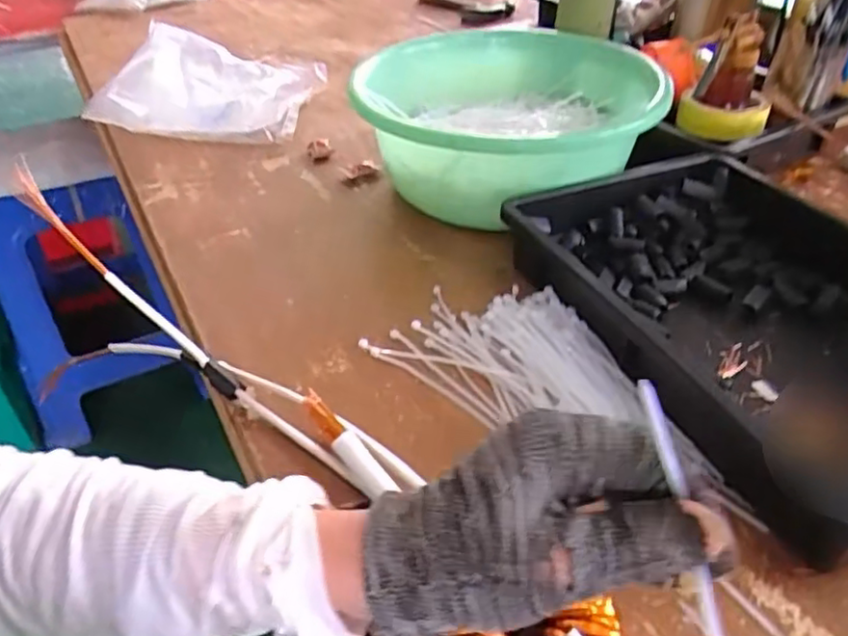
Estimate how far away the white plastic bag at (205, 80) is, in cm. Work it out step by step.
Endpoints: (104, 85), (294, 133)
Physical span ~ 25.1 cm
Span in the image = sqrt((294 - 104)**2 + (133 - 85)**2) = 196 px
Focal length ~ 660 px
Distance = focal length * physical span / span in the image = 660 * 25.1 / 196 = 84.5 cm
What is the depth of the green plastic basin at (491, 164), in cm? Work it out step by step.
Endpoints: (347, 96), (674, 96)
Physical span ~ 34.3 cm
Span in the image = 674 - 347 = 327 px
Distance = focal length * physical span / span in the image = 660 * 34.3 / 327 = 69.2 cm
